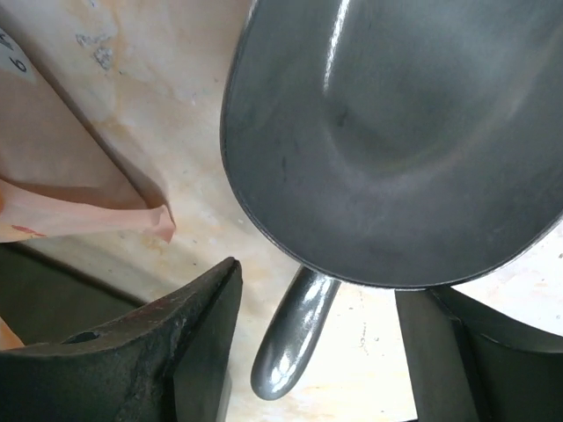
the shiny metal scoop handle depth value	14.0 centimetres
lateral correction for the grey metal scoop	right
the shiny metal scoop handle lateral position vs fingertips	0.9 centimetres left
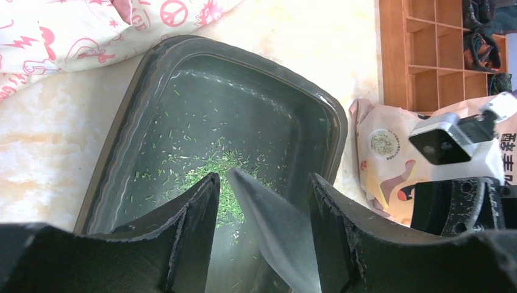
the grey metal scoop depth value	17.1 centimetres
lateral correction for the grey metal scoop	right
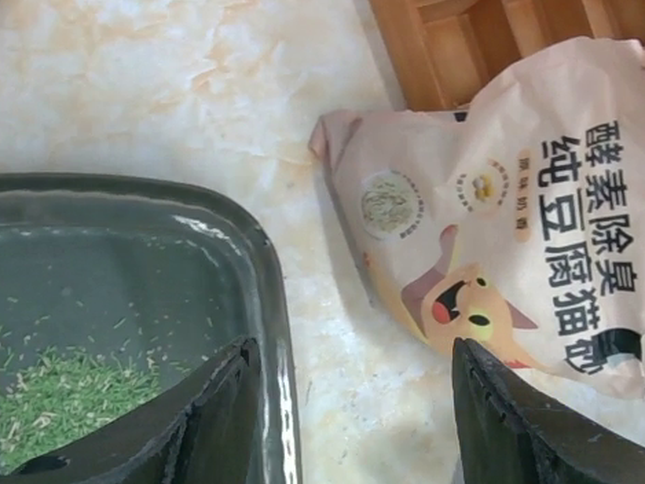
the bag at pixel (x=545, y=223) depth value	34.3 centimetres
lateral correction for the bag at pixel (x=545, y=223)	right
